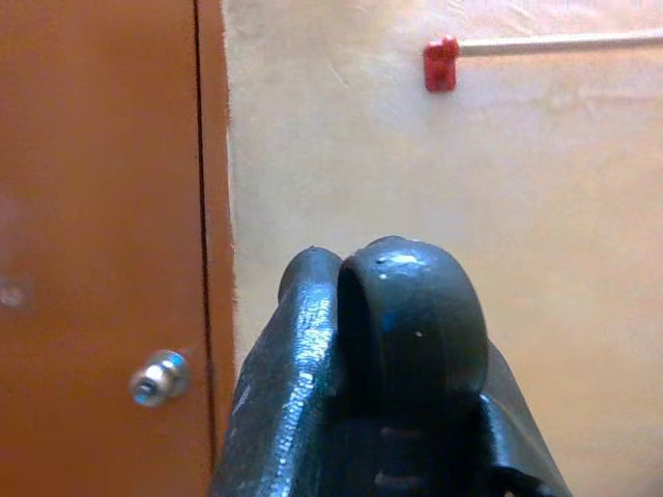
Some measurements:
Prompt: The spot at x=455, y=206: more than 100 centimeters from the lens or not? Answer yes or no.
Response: no

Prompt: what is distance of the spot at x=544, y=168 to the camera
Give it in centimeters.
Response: 52.9

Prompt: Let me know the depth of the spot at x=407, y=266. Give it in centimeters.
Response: 6.1

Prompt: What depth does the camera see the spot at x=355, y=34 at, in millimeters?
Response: 541

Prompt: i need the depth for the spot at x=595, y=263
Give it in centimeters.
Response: 52.7

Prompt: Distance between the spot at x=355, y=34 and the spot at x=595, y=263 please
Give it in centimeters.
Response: 41.9

